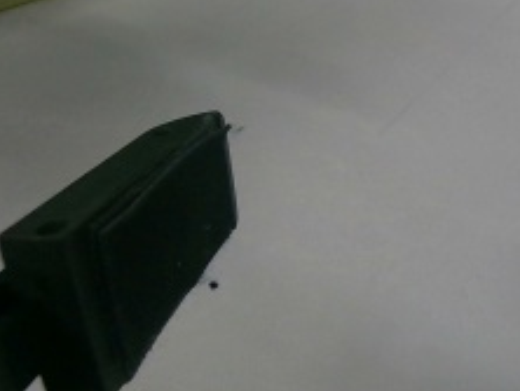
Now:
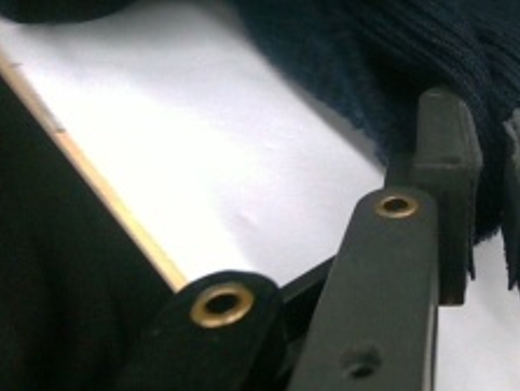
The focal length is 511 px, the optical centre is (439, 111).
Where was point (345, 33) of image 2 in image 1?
out of view
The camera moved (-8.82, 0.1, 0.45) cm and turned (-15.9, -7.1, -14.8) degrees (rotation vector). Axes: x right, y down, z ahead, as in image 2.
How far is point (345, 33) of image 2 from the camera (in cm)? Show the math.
Match in image 1: out of view, so can't triangulate
Estimated depth ≈ 12.5 cm
